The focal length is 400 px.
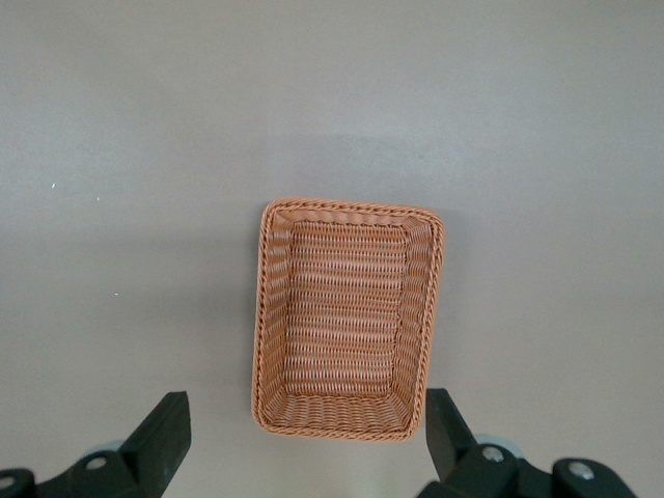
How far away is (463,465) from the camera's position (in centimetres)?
10.2

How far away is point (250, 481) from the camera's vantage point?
2.155ft

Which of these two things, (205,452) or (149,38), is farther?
(205,452)

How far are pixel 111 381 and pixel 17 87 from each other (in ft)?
1.495

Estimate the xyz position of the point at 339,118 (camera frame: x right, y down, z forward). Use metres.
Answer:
(0.008, -0.188, 0.571)

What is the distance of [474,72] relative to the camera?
1.835 ft

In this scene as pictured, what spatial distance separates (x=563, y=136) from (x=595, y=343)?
0.321m

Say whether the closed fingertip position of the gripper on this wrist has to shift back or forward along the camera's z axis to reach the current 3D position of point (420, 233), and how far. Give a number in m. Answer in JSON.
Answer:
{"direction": "forward", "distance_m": 0.399}

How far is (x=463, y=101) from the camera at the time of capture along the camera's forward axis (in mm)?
565

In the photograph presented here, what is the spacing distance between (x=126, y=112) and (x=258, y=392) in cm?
44.5

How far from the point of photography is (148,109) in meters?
0.571

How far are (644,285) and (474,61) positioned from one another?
0.422m

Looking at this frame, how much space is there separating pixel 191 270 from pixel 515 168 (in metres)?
0.501

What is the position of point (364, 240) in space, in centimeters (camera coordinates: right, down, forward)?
(4.4, -1.5, 59.1)

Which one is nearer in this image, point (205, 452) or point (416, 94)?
point (416, 94)

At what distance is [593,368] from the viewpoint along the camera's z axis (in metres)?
0.623

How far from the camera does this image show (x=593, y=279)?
23.69 inches

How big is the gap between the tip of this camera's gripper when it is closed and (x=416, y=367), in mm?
441

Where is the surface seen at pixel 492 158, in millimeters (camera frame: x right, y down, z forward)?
(227, -133, 577)

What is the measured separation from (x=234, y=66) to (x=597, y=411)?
763 mm

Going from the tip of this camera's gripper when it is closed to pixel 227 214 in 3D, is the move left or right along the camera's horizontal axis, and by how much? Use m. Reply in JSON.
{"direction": "left", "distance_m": 0.147}

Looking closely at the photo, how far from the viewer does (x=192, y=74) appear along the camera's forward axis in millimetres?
564

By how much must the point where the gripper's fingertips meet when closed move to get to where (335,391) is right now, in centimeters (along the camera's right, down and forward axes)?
(1.3, 16.1, 46.5)

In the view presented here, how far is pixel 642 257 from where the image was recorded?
0.596 m

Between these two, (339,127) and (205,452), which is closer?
(339,127)
